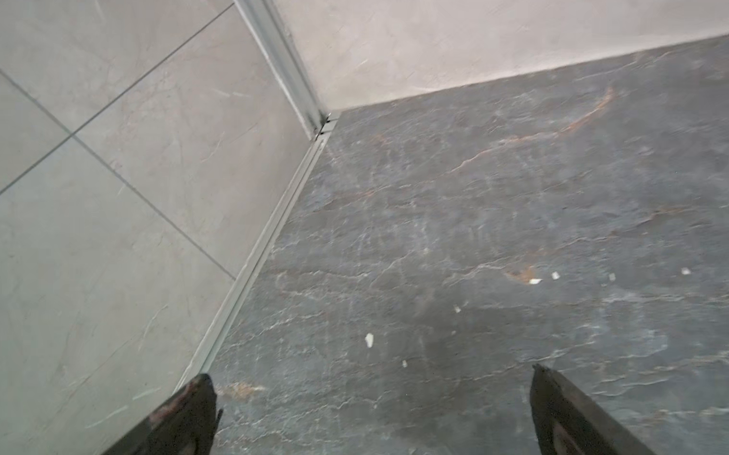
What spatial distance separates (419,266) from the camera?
277 millimetres

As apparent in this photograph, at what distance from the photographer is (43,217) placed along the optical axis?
0.267 metres

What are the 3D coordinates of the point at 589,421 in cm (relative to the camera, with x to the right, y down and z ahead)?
(4.8, 3.9, 6.9)

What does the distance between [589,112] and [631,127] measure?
42 millimetres

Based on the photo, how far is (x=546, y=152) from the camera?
0.297m

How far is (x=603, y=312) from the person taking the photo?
202 mm

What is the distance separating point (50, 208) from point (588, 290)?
41.3 cm

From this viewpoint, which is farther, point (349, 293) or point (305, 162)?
point (305, 162)

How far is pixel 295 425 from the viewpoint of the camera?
0.779 ft

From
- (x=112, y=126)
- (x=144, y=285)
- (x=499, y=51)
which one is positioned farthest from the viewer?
(x=499, y=51)

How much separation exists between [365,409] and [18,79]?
1.143ft

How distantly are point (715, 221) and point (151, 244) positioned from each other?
0.472m

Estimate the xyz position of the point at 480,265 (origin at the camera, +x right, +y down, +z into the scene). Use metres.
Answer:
(0.093, 0.028, 0.254)

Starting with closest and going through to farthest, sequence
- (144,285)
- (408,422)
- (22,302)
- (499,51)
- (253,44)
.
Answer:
1. (408,422)
2. (22,302)
3. (144,285)
4. (499,51)
5. (253,44)

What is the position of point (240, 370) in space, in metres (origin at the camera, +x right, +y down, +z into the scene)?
(-0.105, 0.113, 0.284)

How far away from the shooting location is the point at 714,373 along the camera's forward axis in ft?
0.544

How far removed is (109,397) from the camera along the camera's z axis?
0.308 m

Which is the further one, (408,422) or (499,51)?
(499,51)

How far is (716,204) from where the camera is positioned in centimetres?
21.2

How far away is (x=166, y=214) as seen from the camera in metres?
0.353

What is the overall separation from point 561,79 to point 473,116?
10.3 centimetres

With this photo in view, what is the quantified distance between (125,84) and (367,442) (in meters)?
0.366

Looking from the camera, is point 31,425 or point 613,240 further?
point 31,425
